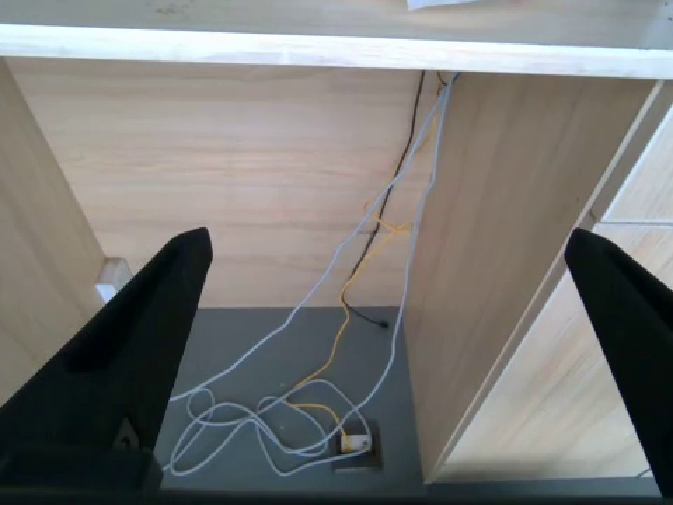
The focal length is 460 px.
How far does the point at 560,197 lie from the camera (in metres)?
0.48

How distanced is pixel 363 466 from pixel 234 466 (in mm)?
295

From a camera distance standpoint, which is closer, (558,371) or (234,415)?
(558,371)

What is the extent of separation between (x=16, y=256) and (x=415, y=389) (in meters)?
0.87

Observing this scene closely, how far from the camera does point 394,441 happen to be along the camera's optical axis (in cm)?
111.2

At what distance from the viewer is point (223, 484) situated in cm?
107.7

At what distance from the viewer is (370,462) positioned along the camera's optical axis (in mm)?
1079

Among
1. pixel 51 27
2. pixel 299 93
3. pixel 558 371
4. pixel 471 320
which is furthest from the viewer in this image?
pixel 299 93

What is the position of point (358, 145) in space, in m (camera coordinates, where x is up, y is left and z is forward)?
(0.213, -0.047, 0.950)

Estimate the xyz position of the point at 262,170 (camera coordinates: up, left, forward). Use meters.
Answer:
(0.169, 0.149, 1.000)

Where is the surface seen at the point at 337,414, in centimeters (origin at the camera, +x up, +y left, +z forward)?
(-39.7, -0.6, 114.8)

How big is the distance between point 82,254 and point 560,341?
97.9 centimetres

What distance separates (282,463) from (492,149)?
832 millimetres

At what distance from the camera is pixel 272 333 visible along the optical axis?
4.242 ft

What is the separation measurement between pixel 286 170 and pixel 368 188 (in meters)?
0.18

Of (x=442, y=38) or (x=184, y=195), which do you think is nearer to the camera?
(x=442, y=38)

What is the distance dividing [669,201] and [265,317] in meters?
1.11

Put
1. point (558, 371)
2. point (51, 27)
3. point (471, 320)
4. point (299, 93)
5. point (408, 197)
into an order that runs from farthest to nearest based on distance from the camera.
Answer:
1. point (408, 197)
2. point (299, 93)
3. point (471, 320)
4. point (558, 371)
5. point (51, 27)

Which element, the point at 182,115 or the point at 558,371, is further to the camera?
the point at 182,115

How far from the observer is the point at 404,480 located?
3.484 ft

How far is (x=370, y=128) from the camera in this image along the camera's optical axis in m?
0.92

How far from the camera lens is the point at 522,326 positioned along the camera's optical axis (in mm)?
545

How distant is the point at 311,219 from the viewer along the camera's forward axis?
3.601 feet
